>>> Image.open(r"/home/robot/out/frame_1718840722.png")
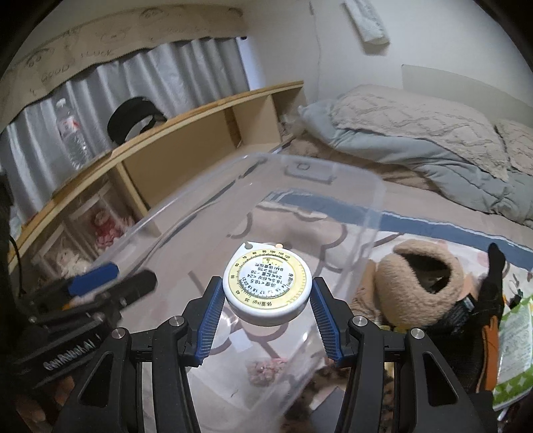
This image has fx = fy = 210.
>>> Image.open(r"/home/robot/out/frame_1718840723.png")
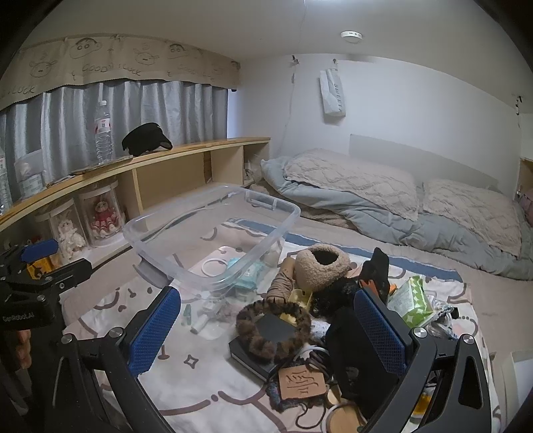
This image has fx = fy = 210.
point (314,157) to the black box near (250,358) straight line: 97.0 centimetres
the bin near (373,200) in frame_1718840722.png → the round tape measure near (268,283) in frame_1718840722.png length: 17.4 centimetres
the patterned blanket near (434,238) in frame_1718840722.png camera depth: 35.3 centimetres
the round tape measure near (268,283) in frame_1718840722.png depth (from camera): 11.0 centimetres
